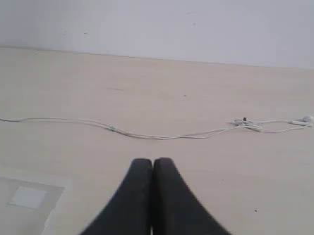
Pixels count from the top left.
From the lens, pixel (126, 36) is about 26 inches away.
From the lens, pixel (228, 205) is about 15 inches away.
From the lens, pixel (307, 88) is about 25 inches away.
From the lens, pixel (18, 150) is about 17 inches away.
